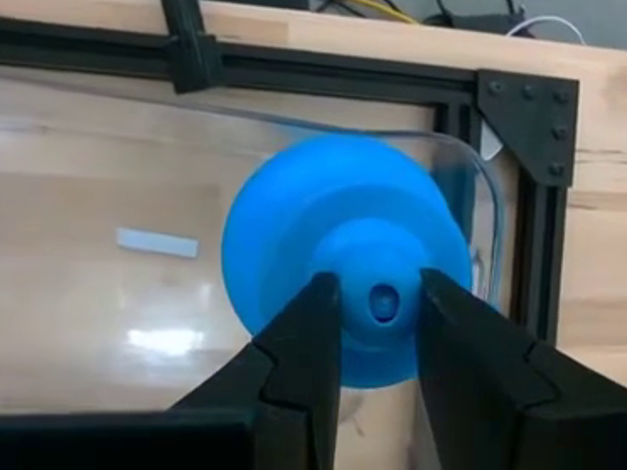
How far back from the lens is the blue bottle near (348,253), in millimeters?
107 mm
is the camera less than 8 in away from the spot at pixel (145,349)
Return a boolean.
False
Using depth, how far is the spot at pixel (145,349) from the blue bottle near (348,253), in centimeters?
21.9 cm
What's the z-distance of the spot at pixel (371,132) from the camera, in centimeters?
30.6 cm
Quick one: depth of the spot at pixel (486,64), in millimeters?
311 mm
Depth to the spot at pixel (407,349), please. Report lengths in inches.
4.2 in
